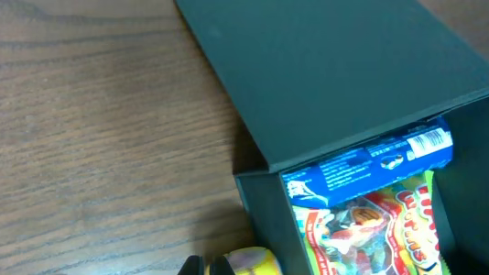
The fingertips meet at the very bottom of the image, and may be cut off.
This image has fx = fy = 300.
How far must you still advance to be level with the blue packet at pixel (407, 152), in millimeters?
Approx. 136 millimeters
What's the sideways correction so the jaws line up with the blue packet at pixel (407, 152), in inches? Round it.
6 inches right
